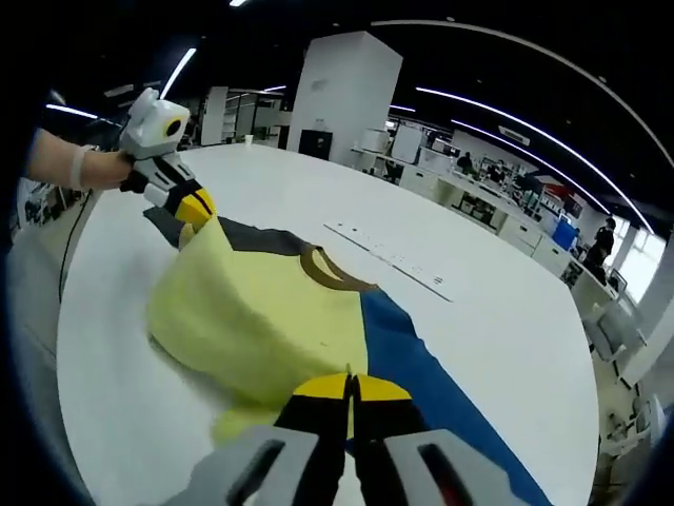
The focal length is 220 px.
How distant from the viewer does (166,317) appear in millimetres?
142

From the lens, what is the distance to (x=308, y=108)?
92.13 inches

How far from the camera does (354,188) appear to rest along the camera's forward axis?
739 mm

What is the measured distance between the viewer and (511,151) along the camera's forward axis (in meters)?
4.29

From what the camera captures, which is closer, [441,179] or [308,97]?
[441,179]

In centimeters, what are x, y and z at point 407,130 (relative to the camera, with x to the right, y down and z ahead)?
(60.4, -141.8, 189.9)

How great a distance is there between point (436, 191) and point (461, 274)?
1895mm

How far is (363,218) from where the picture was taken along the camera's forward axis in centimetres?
51.7

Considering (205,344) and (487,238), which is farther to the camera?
(487,238)

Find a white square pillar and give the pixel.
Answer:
(341, 96)

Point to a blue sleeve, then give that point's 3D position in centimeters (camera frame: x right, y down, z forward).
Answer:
(442, 390), at (10.0, 12.8, 19.4)

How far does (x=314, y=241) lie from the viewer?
0.38m

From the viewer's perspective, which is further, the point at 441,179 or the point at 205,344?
the point at 441,179

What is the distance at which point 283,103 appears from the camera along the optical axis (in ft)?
8.83

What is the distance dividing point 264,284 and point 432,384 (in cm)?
22.7

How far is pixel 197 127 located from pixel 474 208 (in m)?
6.67

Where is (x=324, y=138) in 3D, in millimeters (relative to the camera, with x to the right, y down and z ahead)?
(-266, -1502, 2241)

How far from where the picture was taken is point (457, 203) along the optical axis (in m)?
3.94

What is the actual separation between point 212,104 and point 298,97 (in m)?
3.46
